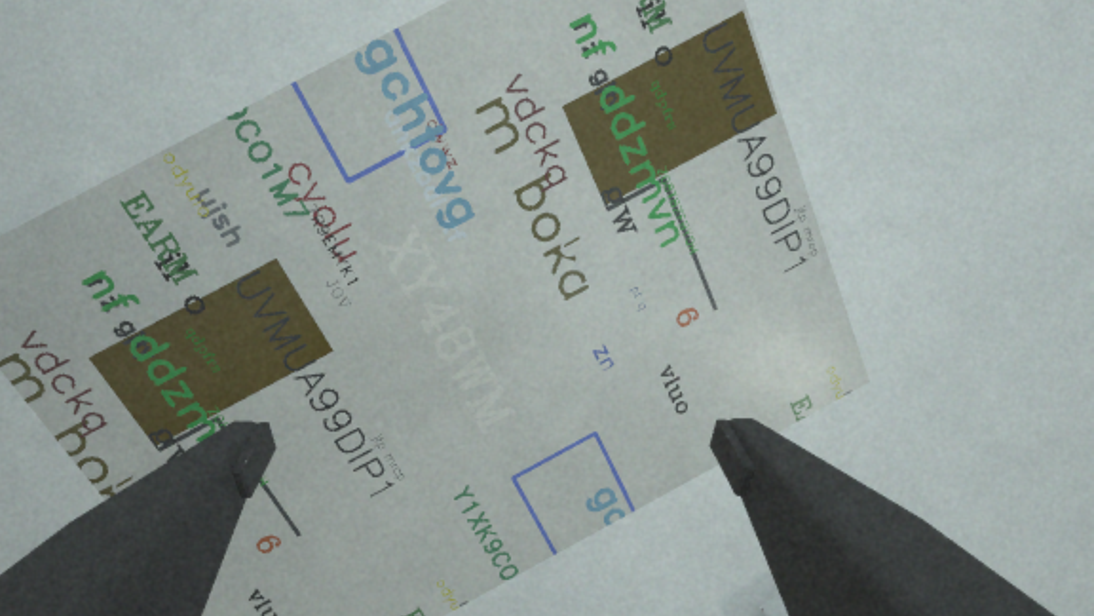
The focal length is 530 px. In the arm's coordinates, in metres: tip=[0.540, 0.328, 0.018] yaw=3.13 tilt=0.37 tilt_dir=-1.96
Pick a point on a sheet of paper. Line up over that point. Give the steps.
Sheet of paper: at (443, 291)
Spot straight below the gripper: (457, 345)
Offset right in the picture ~ -0.004 m
Offset up in the picture ~ 0.021 m
Picture right, in the arm's axes = (cos(yaw), sin(yaw)) = (cos(3.13), sin(3.13)) = (-1.000, 0.012)
Picture up, in the arm's axes = (-sin(yaw), cos(yaw)) = (-0.012, -1.000)
Move = offset right * picture right + offset up * picture up = -0.004 * (-1.000, 0.012) + 0.021 * (-0.012, -1.000) = (0.004, -0.021) m
Goal = tip + move = (0.540, 0.328) + (0.004, -0.021) = (0.544, 0.307) m
Distance to move = sqrt(0.004**2 + (-0.021)**2) = 0.021 m
Lined up to begin with (within 0.02 m)? 0.021 >= 0.02, so no
